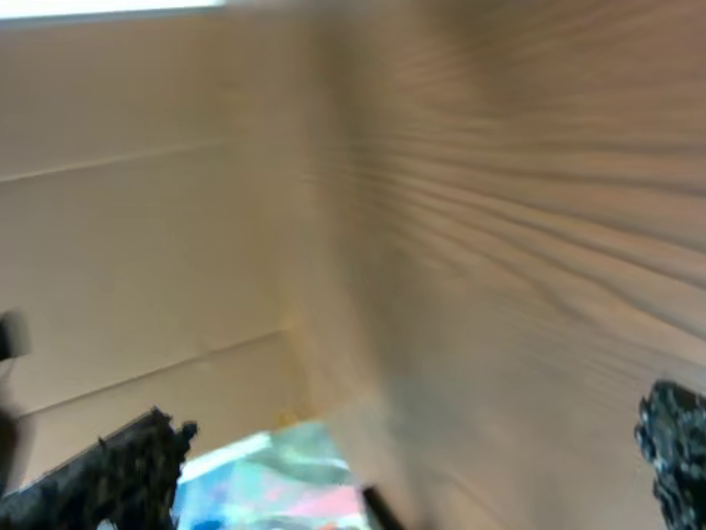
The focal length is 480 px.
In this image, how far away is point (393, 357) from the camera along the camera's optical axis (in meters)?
0.442

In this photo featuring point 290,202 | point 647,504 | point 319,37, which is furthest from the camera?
point 290,202

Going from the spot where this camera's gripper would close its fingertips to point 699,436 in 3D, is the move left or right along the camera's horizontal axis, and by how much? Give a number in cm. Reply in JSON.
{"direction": "right", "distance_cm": 4.7}

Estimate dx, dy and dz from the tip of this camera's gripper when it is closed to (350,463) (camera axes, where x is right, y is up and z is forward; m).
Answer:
(-0.010, -0.288, 0.685)

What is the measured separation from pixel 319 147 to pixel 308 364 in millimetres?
521

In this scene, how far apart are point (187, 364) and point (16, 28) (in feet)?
1.967

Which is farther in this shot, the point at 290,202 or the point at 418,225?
the point at 290,202

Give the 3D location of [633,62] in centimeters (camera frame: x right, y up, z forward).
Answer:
(9.0, 6.5, 14.6)

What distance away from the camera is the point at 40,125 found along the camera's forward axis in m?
0.774

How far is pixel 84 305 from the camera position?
84.8 cm

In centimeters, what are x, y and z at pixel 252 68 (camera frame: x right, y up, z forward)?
(-13.8, 27.3, 67.2)

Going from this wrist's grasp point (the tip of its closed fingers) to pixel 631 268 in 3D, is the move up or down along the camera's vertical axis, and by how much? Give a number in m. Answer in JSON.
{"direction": "up", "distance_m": 0.033}

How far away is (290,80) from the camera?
51.7 cm

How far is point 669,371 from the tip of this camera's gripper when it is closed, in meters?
0.126

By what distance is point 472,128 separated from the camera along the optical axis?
0.236 meters

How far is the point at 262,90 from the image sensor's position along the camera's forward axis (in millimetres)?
650

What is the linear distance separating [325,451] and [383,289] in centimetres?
77.9

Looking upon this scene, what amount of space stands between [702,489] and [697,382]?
3.96 inches

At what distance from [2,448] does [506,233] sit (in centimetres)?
34.6

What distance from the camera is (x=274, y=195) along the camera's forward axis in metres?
0.770

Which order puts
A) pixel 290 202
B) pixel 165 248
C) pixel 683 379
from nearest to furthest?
pixel 683 379, pixel 290 202, pixel 165 248

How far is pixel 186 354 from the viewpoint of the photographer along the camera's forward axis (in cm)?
92.4

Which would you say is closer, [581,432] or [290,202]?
[581,432]

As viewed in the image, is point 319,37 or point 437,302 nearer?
point 437,302

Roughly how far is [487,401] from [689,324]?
0.162 metres

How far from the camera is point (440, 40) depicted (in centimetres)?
24.2

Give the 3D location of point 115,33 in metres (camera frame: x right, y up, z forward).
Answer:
(-0.378, 0.370, 0.787)
